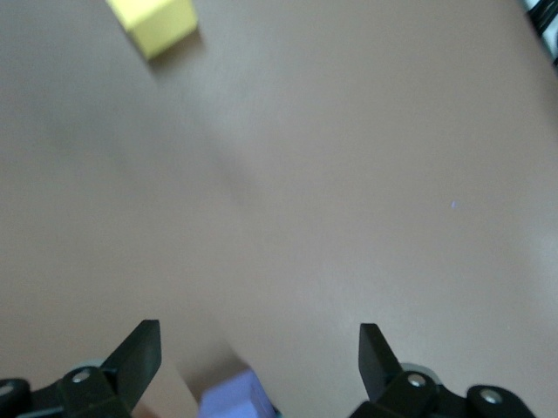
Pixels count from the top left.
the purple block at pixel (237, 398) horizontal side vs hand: left
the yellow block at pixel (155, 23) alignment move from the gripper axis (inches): left 4 and up 9
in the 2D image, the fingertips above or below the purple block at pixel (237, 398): above
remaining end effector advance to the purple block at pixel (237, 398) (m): 0.14
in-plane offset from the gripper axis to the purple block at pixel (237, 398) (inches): left 1 and down 5
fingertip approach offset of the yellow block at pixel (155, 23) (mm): 167
